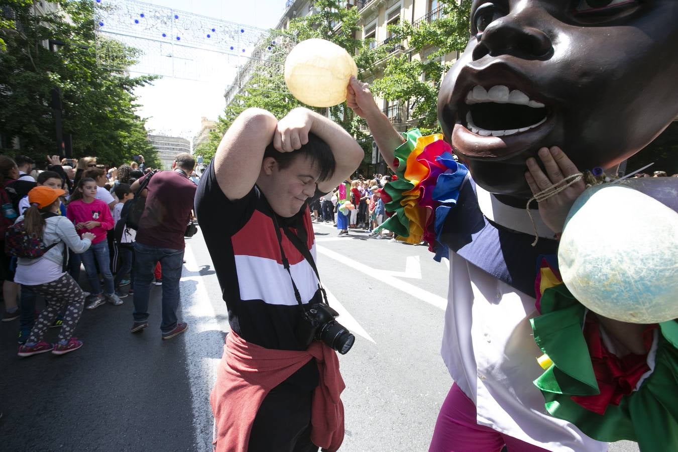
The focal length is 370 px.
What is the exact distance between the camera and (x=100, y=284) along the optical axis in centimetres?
495

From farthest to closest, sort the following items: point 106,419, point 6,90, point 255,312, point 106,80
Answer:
point 106,80, point 6,90, point 106,419, point 255,312

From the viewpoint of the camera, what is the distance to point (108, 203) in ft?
17.0

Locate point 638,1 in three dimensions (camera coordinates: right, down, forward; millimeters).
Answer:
(655, -492, 804)

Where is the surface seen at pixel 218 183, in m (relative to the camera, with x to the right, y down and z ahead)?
(-0.41, -0.14, 1.25)

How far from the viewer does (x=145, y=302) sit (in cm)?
377

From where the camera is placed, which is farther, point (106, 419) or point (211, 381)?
point (211, 381)

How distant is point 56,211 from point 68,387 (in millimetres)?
1696

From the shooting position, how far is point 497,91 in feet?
2.97

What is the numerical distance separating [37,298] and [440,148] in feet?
18.7

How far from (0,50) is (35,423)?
38.5ft

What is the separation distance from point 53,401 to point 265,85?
20.1 m

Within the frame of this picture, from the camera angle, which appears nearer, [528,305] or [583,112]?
[583,112]

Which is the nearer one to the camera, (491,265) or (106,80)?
(491,265)

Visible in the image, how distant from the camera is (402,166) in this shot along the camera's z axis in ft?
4.87

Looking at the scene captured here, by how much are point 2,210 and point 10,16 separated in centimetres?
1048

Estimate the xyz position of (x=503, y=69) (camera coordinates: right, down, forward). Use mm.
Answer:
(386, -366, 860)

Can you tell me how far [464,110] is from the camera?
1.04 metres

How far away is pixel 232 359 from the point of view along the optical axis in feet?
4.59

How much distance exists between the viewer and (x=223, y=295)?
1.46 metres

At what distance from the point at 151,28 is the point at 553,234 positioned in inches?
700

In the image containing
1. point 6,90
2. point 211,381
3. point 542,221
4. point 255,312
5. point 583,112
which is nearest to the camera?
point 583,112

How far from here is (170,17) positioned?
14867 millimetres
